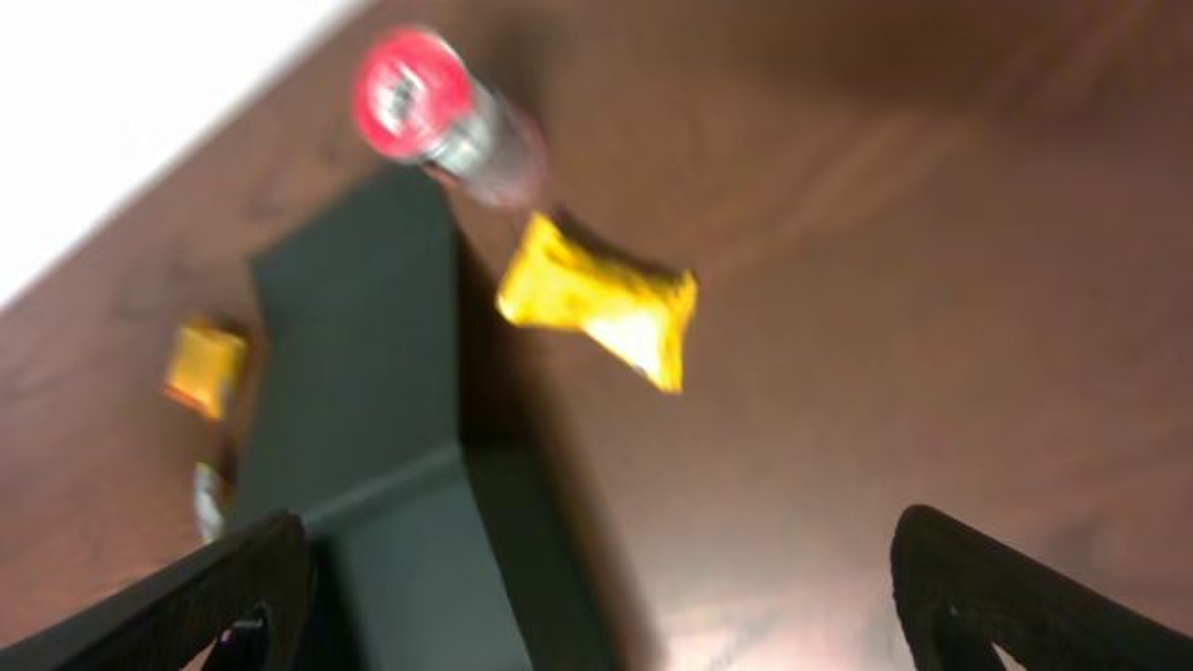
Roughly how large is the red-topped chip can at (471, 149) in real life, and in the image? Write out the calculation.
Actual span ≈ 13.0 cm
Edge pixels: (368, 56), (531, 203)
Span in the image = √((531 − 368)² + (203 − 56)²) = 219 px
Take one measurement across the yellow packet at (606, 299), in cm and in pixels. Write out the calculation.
Actual span ≈ 11.5 cm
Edge pixels: (514, 259), (683, 334)
Span in the image = √((683 − 514)² + (334 − 259)²) = 185 px
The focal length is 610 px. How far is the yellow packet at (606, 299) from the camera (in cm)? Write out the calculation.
Depth = focal length × actual span ÷ span in the image = 610 × 11.5 ÷ 185 = 37.9 cm
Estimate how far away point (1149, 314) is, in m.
0.273
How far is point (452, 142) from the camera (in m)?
0.334
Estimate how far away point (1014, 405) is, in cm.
29.1
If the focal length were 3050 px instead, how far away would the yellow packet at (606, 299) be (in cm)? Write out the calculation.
Depth = focal length × actual span ÷ span in the image = 3050 × 11.5 ÷ 185 = 189.6 cm
